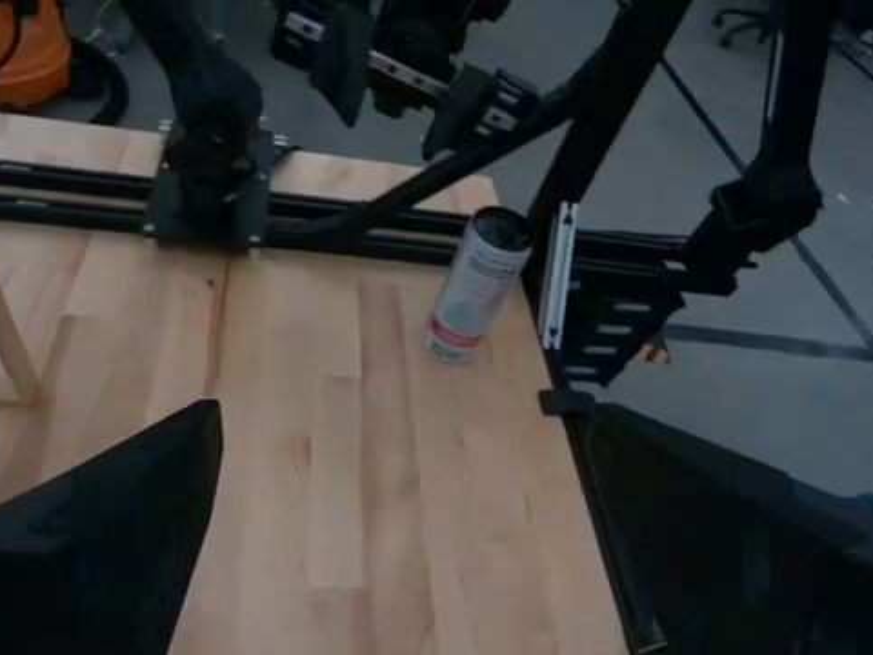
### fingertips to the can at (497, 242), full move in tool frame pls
Right: 3.7 inches, then down: 1.5 inches, then forward: 14.9 inches

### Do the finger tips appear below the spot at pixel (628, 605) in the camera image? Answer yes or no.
No

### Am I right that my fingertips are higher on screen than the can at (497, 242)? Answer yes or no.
No

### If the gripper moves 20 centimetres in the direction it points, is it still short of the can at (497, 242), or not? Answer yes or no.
Yes

